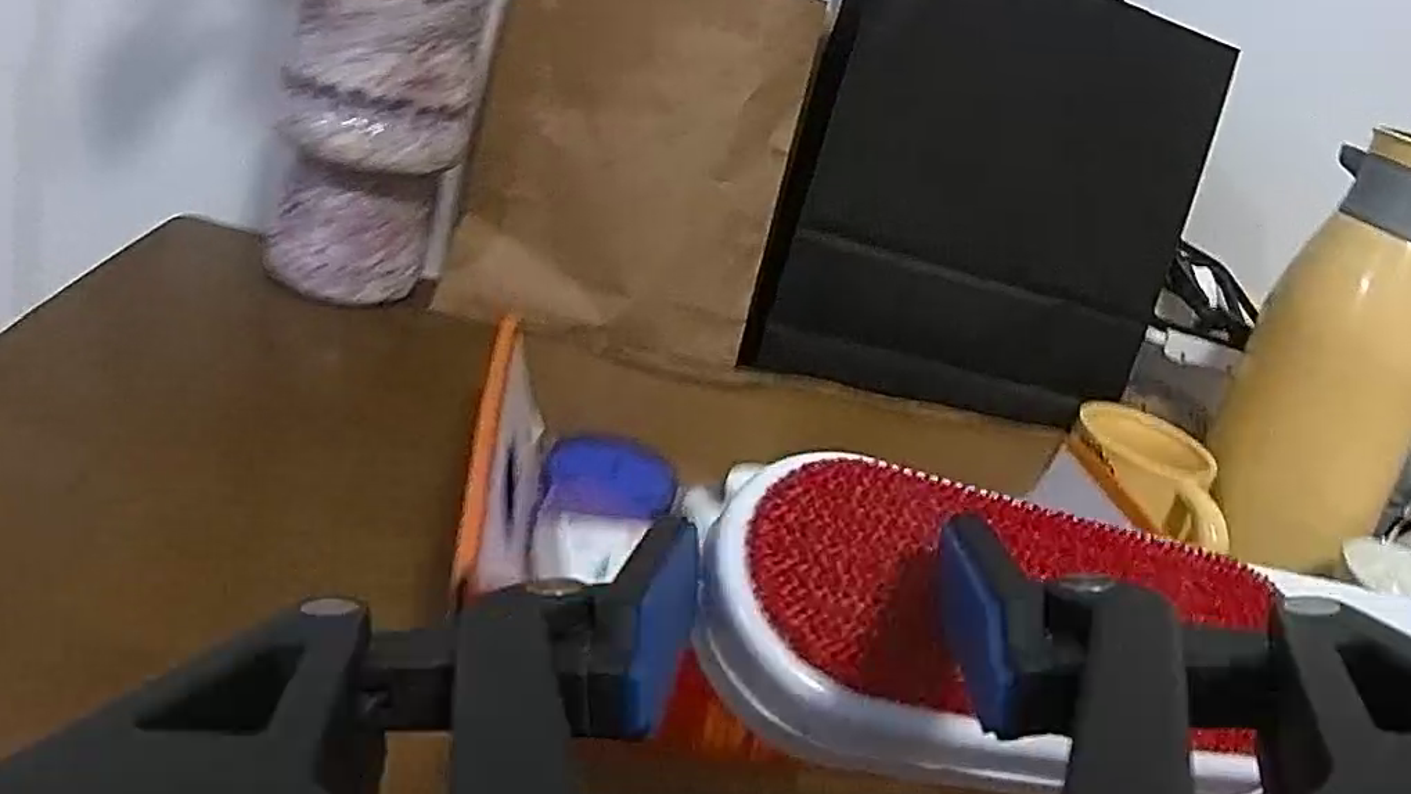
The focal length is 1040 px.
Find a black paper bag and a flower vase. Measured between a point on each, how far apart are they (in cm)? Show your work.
Black paper bag: pixel (999, 169), depth ≈ 64.0 cm
Flower vase: pixel (375, 142), depth ≈ 57.0 cm
Gap across the image ≈ 37.6 cm
Depth gap = 64.0 − 57.0 = 7.0 cm
Total distance = √(gap across the image² + depth gap²) = √(37.6² + 7.0²) = 38.2 cm
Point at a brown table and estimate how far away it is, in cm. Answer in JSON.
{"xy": [71, 474], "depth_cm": 35.3}
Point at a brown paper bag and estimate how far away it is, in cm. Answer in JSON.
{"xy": [625, 155], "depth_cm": 64.8}
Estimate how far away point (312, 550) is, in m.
0.38
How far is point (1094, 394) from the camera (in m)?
0.69
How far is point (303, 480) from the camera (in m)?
0.42
